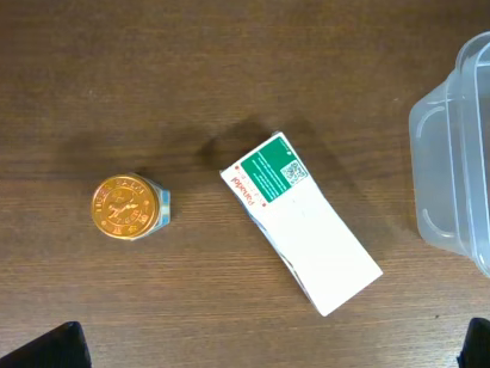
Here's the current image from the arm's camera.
Looking down the gripper's axis, the fingertips are behind the small gold-lidded jar by 13.9 cm.
From the hand's current position, the small gold-lidded jar is to the left.
